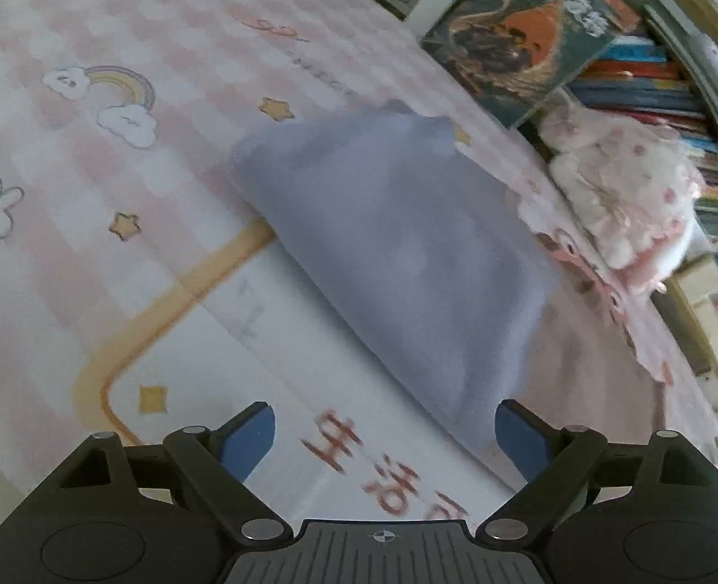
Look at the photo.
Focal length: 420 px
Query: How far does the point at (252, 287) lie from the point of view of this shot?
Result: about 7.8 in
Query: How long would a straight line from the point at (372, 241) to the point at (218, 309) be?
Result: about 3.3 in
Query: I'm trying to tell which is farther from the camera, the point at (218, 309) or the point at (257, 239).
Result: the point at (257, 239)
Query: How far does the camera sit from the point at (282, 342)?
Result: about 7.6 in
Query: Which one is less deep in the scene, the point at (575, 348) or the point at (372, 241)?
Result: the point at (372, 241)
